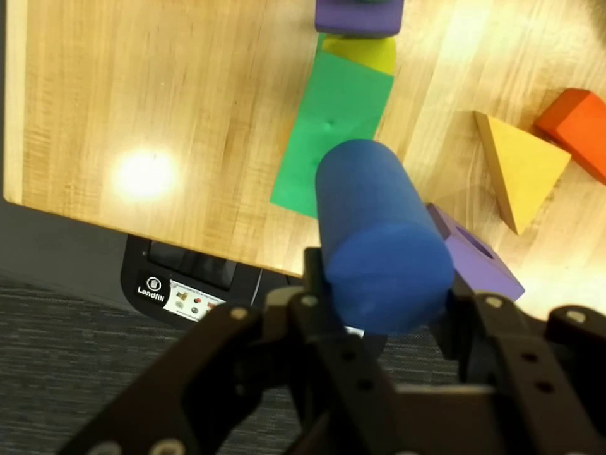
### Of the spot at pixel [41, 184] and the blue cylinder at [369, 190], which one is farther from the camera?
the spot at pixel [41, 184]

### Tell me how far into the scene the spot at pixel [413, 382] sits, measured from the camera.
171.4 cm

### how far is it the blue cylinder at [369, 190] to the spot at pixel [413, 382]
170.6 cm

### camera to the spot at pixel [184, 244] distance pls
45.1 cm

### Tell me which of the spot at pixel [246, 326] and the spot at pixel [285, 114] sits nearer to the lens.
the spot at pixel [246, 326]

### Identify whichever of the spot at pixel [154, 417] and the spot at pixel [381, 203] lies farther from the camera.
the spot at pixel [381, 203]

